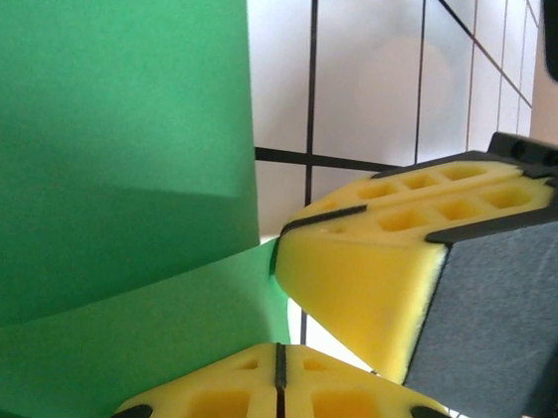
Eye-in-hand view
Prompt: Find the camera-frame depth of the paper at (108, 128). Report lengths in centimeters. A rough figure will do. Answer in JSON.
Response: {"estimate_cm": 8}

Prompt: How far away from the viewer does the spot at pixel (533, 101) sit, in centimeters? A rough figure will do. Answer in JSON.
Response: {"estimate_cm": 55}

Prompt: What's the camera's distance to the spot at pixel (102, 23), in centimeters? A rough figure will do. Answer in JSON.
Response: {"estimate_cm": 8}

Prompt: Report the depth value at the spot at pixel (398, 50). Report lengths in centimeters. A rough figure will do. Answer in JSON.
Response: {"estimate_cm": 19}

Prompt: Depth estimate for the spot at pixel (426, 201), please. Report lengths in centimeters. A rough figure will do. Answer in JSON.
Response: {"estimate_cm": 10}

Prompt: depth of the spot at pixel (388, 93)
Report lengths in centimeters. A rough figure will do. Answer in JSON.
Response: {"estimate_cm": 18}

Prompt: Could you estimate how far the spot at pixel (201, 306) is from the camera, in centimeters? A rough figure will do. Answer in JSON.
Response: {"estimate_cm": 9}

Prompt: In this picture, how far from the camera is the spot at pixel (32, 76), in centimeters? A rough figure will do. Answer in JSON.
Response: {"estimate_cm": 7}

